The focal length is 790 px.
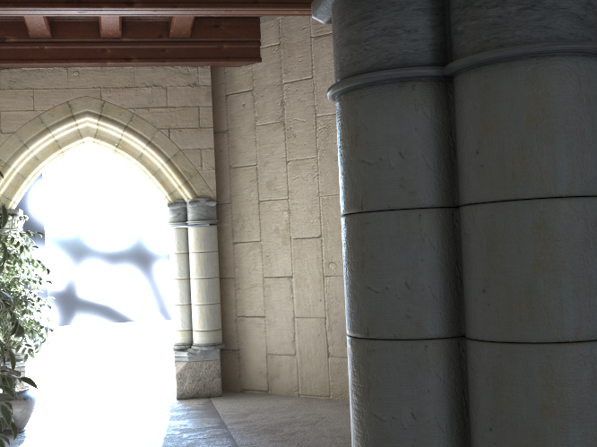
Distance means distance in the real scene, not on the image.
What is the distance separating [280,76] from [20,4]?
2.43 meters

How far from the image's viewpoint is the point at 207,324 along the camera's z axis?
22.8 feet

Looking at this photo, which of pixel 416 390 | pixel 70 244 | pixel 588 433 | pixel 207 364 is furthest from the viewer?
pixel 70 244

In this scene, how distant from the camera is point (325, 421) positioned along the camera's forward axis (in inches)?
226

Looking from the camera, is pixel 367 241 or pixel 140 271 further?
pixel 140 271

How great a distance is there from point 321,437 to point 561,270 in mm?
4184

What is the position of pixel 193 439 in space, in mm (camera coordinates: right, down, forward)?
(-714, 1466, 5306)

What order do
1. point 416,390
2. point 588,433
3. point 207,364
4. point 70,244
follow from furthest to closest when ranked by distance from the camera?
point 70,244 > point 207,364 > point 416,390 > point 588,433

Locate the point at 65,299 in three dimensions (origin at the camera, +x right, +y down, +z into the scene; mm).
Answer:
(-2540, 831, 8504)

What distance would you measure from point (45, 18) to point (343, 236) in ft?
17.5

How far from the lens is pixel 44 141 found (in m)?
6.81

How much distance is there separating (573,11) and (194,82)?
596 centimetres

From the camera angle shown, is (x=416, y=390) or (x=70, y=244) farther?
(x=70, y=244)

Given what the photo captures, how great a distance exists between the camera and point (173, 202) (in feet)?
23.3

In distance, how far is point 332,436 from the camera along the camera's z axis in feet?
17.3

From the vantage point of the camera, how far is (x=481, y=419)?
1359 millimetres

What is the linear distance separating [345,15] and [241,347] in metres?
5.88

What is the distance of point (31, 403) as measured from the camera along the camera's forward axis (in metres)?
5.71

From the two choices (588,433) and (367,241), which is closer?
(588,433)

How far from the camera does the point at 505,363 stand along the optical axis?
1.32m

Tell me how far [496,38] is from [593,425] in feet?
2.11

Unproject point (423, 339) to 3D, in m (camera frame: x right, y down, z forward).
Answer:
(0.22, 0.21, 1.43)

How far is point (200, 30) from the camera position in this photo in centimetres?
694
